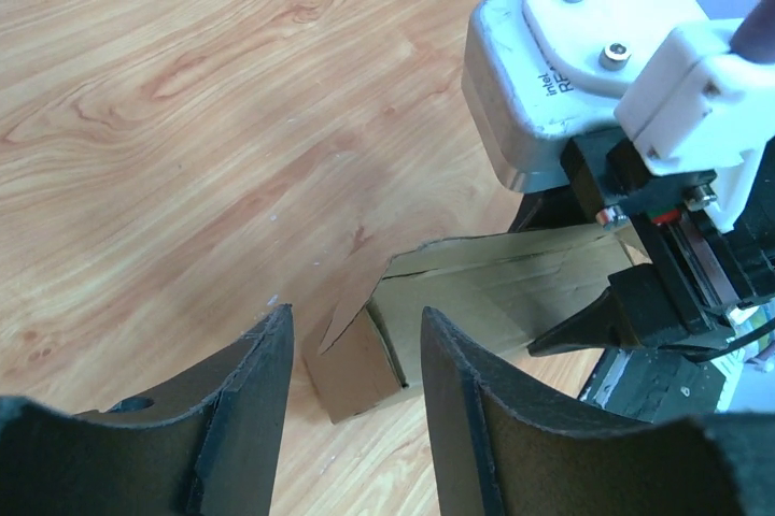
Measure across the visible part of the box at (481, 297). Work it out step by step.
Real span ≈ 19.7 cm
Endpoints: (306, 360), (623, 247)
Span in pixels = √((623 - 306)² + (360 - 247)²) = 337 px
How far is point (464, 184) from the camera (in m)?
0.368
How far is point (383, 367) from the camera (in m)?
0.198
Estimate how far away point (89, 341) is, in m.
0.241
